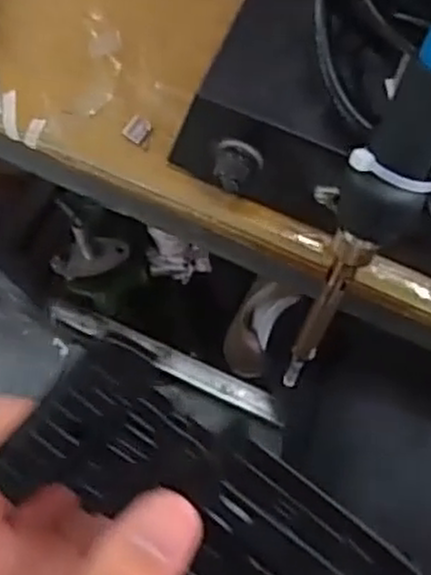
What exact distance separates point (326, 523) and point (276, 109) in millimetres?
124

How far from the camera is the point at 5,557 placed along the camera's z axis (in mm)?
192

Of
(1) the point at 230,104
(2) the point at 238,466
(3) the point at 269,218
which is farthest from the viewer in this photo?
(3) the point at 269,218

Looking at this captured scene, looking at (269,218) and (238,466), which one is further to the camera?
(269,218)

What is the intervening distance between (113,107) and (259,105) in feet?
0.254

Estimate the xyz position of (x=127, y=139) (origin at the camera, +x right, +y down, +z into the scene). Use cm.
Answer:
(-3.4, -5.7, 29.1)

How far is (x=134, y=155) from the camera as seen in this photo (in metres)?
0.292

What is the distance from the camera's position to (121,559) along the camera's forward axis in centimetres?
16.7

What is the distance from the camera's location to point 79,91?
29.5cm

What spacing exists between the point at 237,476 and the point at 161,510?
0.058 feet

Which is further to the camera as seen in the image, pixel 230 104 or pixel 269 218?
pixel 269 218

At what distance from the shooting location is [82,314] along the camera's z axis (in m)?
0.885

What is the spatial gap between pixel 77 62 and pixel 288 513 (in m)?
0.198

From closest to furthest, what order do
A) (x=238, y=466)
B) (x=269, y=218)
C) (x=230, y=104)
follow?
(x=238, y=466) < (x=230, y=104) < (x=269, y=218)

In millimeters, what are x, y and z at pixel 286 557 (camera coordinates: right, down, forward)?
(16, 60, 179)

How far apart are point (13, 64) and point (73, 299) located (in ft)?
1.945

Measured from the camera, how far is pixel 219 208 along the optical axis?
0.943 feet

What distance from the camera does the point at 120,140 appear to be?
0.292m

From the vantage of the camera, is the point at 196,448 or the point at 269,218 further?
the point at 269,218

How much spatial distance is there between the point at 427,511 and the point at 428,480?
17 millimetres

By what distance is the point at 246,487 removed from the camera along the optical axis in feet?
0.565

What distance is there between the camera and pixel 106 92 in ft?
0.969

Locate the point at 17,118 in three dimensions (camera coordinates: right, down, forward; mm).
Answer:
(-77, -66, 295)
